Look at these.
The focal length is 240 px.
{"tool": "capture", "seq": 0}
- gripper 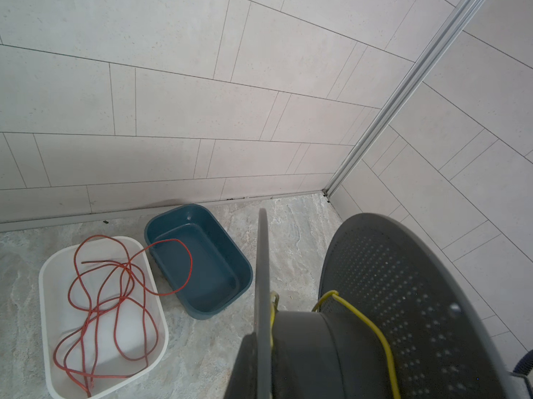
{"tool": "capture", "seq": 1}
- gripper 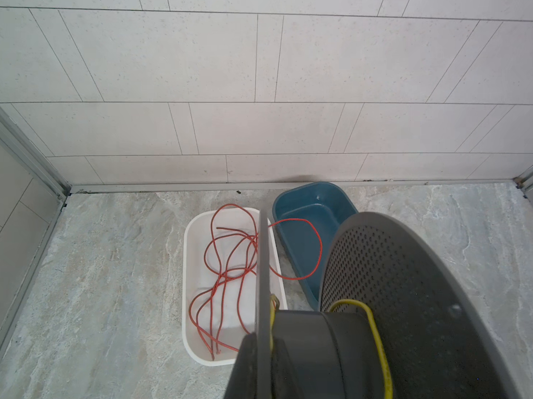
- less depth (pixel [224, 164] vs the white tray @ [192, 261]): white tray @ [192, 261]
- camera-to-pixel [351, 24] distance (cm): 37
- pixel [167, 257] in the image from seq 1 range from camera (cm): 48
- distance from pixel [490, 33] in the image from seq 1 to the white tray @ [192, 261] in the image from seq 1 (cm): 60
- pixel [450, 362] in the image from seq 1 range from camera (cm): 8
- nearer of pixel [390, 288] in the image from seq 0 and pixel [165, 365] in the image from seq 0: pixel [390, 288] in the image from seq 0
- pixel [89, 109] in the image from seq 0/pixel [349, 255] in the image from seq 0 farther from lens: pixel [89, 109] in the image from seq 0
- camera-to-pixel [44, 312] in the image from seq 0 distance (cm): 36
